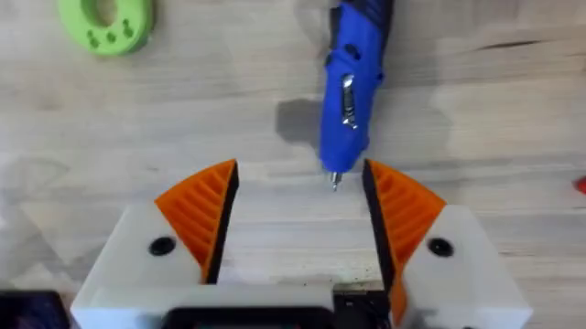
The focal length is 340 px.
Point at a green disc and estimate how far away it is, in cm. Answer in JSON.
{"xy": [111, 40], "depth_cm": 33.0}
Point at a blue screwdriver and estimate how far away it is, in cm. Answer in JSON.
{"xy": [361, 16], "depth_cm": 28.3}
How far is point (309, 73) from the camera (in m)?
0.338
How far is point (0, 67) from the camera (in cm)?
36.6
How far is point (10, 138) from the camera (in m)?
0.392
